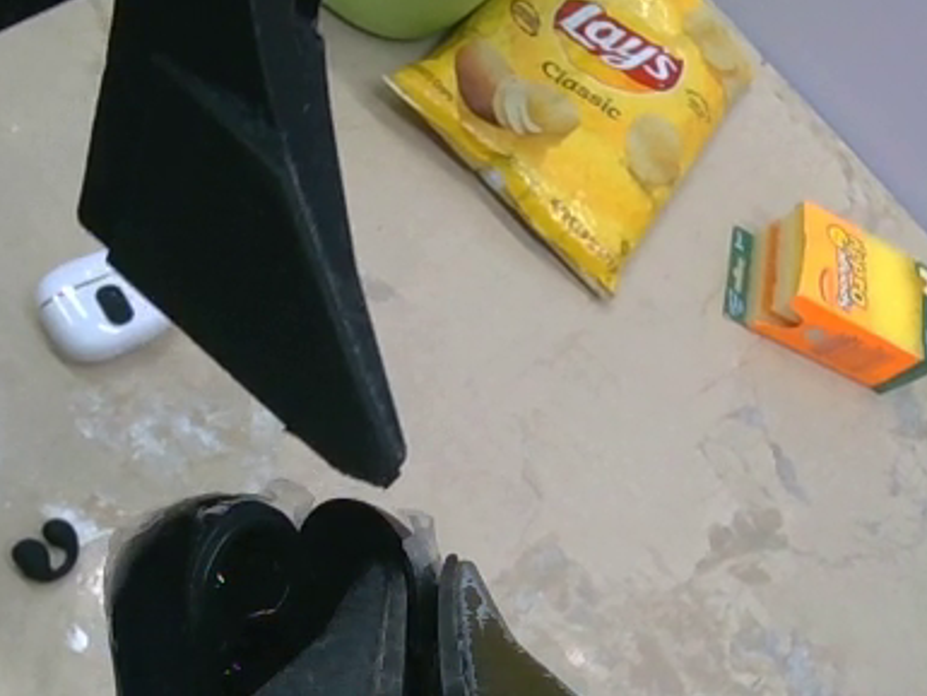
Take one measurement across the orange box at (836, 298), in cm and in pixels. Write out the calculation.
Physical span ≈ 8.2 cm
Endpoints: (808, 355), (869, 234)
Apparent span = √((869 - 808)² + (355 - 234)²) = 136 px
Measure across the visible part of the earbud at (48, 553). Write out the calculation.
Physical span ≈ 2.5 cm
Endpoints: (23, 572), (75, 534)
Apparent span = √((75 - 23)² + (572 - 534)²) = 64 px
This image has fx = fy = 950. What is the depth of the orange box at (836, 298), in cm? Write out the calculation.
Depth = focal length · physical span / apparent span = 950 · 8.2 / 136 = 57.3 cm
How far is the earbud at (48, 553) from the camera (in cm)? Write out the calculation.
Depth = focal length · physical span / apparent span = 950 · 2.5 / 64 = 37.1 cm
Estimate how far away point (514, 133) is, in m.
0.518
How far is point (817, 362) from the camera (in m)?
0.600
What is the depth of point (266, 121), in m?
0.138
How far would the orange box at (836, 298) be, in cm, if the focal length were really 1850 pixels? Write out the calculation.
Depth = focal length · physical span / apparent span = 1850 · 8.2 / 136 = 111.5 cm
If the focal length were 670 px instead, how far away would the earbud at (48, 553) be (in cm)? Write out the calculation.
Depth = focal length · physical span / apparent span = 670 · 2.5 / 64 = 26.2 cm
